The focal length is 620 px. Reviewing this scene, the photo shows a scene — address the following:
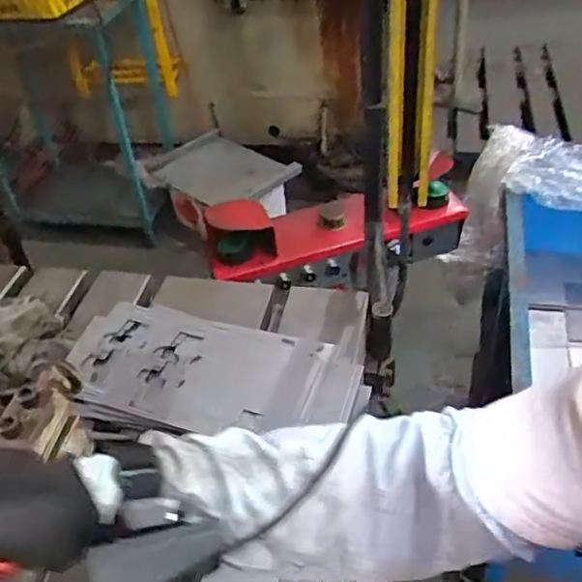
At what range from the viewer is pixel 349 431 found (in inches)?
15.36

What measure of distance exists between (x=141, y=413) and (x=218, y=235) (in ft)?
2.139

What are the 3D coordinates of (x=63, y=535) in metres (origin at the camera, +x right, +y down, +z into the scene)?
(-0.115, 0.123, 0.312)

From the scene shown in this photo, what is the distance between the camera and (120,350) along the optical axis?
2.305 ft

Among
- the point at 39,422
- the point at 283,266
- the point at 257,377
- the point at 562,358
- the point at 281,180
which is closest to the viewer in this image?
the point at 39,422

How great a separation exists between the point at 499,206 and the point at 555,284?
26.0 cm

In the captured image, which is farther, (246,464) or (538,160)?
(538,160)

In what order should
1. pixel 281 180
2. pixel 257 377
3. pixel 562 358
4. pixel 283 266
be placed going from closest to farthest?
pixel 257 377 → pixel 283 266 → pixel 562 358 → pixel 281 180

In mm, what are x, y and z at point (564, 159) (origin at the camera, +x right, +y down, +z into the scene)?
(697, -337, 1579)

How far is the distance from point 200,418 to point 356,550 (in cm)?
27.9

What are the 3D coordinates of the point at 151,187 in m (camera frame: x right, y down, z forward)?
(-0.632, -0.470, 2.798)

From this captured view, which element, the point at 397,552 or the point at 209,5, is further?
the point at 209,5

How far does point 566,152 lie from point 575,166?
1.75 inches

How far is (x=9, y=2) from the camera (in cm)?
235.8

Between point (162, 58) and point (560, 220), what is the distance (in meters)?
1.838

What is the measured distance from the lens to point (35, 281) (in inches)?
34.48

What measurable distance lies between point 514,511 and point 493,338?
1.345 metres

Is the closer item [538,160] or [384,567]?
[384,567]

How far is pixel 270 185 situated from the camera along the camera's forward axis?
278.6 cm

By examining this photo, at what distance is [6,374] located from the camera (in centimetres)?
75.4

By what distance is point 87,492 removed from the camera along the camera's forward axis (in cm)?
31.9

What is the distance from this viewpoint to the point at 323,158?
9.578 feet

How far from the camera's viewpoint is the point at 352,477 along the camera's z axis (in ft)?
1.187
